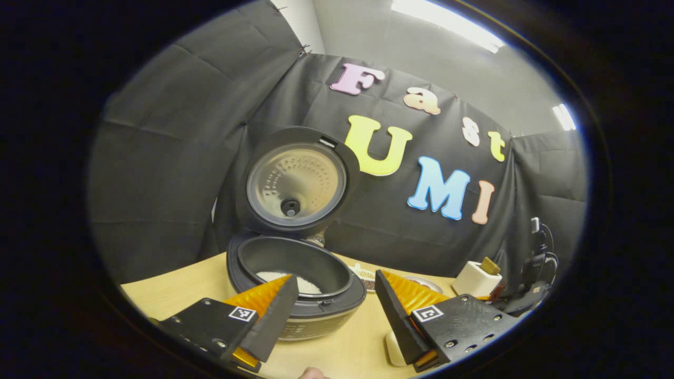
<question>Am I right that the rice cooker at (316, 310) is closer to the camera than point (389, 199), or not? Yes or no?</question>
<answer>Yes</answer>
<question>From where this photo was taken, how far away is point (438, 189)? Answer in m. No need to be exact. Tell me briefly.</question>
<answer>Relative to the camera, point (438, 189) sits at a depth of 0.86m.</answer>
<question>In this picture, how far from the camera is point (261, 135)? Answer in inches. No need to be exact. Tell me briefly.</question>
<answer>Along the camera's viewing axis, point (261, 135) is 34in out.</answer>
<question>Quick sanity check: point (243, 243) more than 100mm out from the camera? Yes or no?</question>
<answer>Yes</answer>
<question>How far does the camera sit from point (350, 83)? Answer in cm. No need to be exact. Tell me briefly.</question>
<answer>From where the picture was taken, point (350, 83) is about 92cm away.</answer>
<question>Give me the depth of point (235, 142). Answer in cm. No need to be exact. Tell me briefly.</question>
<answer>The distance between the lens and point (235, 142) is 79cm.</answer>
